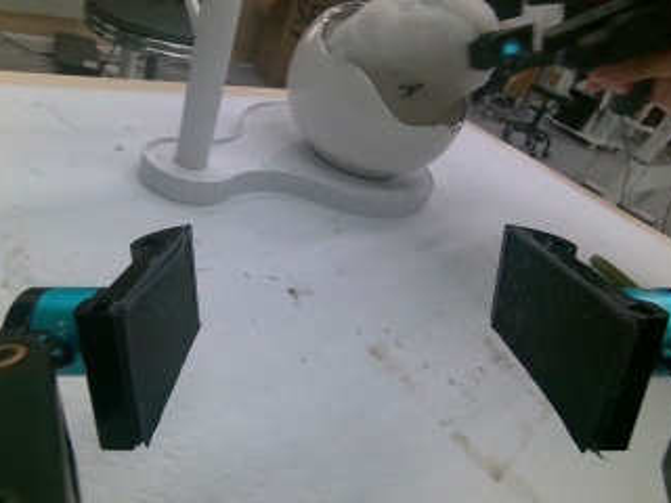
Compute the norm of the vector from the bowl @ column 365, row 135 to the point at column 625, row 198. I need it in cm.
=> 330.4 cm
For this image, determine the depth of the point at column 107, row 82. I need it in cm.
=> 36.4 cm
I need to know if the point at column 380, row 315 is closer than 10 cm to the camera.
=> Nope
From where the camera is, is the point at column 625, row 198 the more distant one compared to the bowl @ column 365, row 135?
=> Yep
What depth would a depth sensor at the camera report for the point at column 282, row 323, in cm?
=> 21.4 cm
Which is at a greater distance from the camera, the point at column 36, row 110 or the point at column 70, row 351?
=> The point at column 36, row 110
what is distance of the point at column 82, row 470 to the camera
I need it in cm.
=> 13.2 cm
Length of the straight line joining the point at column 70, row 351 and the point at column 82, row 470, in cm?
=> 8.5 cm
